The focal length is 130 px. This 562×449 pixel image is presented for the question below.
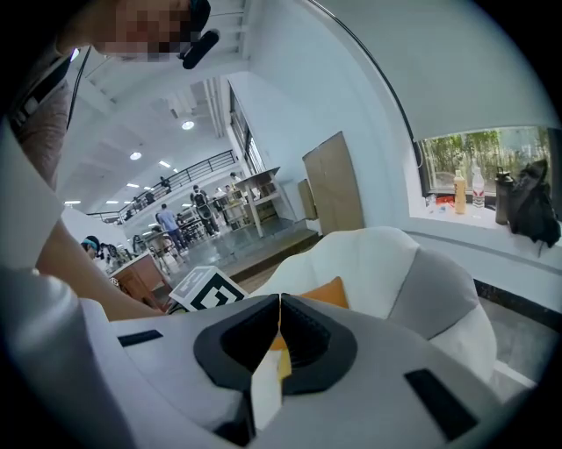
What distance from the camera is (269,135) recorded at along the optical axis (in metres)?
1.807

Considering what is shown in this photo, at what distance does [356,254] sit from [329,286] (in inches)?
6.65

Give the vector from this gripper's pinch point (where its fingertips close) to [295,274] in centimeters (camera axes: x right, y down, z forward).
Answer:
(7.8, 17.2, 52.8)

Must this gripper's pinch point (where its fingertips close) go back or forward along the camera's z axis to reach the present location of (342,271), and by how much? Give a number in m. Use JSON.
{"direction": "forward", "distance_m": 0.408}

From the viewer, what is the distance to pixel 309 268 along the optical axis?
619 millimetres

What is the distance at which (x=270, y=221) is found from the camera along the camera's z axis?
2466mm

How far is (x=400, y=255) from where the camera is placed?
14.35 inches

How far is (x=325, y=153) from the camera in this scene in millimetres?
1006

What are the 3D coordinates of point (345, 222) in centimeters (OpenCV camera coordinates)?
(58.2, -6.6, 112.7)

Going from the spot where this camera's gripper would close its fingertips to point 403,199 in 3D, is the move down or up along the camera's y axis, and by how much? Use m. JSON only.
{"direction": "up", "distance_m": 0.224}

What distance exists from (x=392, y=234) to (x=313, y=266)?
365 millimetres

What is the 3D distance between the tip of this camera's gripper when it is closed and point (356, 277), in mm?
490

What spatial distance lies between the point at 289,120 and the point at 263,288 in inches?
63.45

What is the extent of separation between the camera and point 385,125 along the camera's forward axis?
480mm

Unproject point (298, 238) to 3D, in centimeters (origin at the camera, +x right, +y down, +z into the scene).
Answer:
(19.2, 9.7, 149.0)

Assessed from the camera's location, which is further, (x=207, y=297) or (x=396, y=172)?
(x=396, y=172)

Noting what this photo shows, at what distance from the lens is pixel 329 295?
462 mm

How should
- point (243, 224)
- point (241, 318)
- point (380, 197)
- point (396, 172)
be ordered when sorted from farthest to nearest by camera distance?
point (243, 224) > point (380, 197) > point (396, 172) > point (241, 318)

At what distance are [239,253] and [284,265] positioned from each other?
1.041 m

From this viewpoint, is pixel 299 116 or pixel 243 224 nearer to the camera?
pixel 299 116

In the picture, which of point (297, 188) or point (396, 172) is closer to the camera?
point (396, 172)

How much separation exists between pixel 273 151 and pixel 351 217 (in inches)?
63.66

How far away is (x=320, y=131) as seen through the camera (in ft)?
3.071

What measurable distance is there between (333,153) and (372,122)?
413 mm

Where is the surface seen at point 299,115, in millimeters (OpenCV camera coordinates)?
(179, -1099, 1031)

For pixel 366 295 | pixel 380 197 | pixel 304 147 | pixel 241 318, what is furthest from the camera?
pixel 304 147

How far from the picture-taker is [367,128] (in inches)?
22.96
